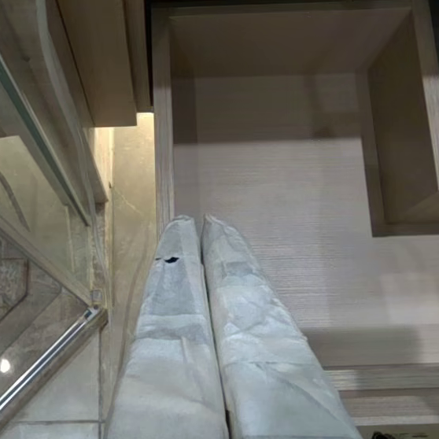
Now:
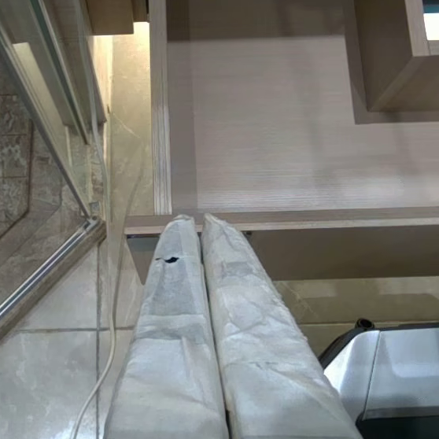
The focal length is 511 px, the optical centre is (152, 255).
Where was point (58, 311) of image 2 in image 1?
[59, 402]
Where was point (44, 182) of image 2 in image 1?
[43, 264]
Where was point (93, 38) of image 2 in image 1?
[93, 129]
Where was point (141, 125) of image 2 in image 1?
[144, 201]
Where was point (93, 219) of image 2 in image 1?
[94, 308]
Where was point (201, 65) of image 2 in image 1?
[209, 170]
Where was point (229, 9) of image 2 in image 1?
[238, 108]
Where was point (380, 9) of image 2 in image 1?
[400, 123]
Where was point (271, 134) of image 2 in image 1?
[283, 247]
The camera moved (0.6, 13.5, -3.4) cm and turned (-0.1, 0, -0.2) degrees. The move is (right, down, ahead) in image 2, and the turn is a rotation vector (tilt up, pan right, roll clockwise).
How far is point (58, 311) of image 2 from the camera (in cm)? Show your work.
Match in image 1: (59, 402)
Lens distortion: small
With the camera's turn undone = (59, 402) rotated by (0.1, 0, 0.2) degrees = (59, 401)
Shift in y = 401 - 311 = 90 px
Pixels from centre = 401 - 255 = 146 px
Depth = (focal length * move down - pixels from centre * move ahead) / shift = (511 * 13.5 - 146 * (-3.4)) / 90 = (6898.5 - (-496.4)) / 90 = 7394.9 / 90 = 82.2 cm
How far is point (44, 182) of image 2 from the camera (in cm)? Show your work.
Match in image 1: (43, 264)
Lens distortion: small
With the camera's turn undone = (43, 264) rotated by (0.1, 0, 0.2) degrees = (43, 263)
Shift in y = 263 - 182 = 81 px
Pixels from centre = 263 - 255 = 8 px
Depth = (focal length * move down - pixels from centre * move ahead) / shift = (511 * 13.5 - 8 * (-3.4)) / 81 = (6898.5 - (-27.2)) / 81 = 6925.7 / 81 = 85.5 cm
